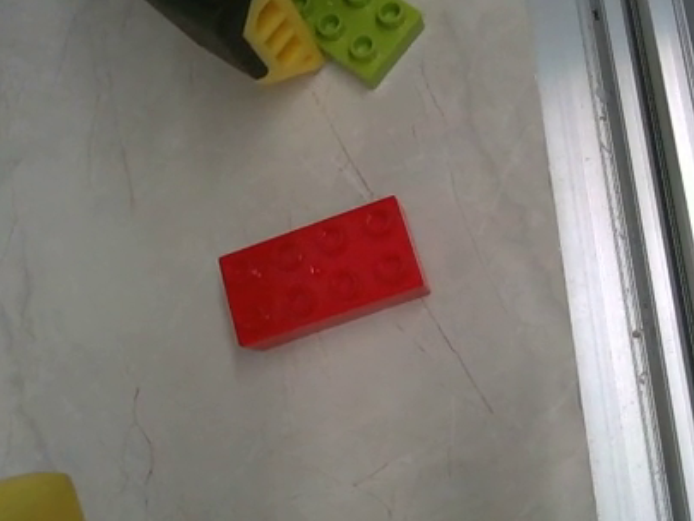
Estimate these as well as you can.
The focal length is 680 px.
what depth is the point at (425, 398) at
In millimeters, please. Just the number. 222
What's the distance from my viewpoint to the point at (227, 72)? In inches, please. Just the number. 11
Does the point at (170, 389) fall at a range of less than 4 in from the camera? No
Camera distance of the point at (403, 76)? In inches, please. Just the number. 10
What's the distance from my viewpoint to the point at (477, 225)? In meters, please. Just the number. 0.23
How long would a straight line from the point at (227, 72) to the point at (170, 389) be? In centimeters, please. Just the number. 12
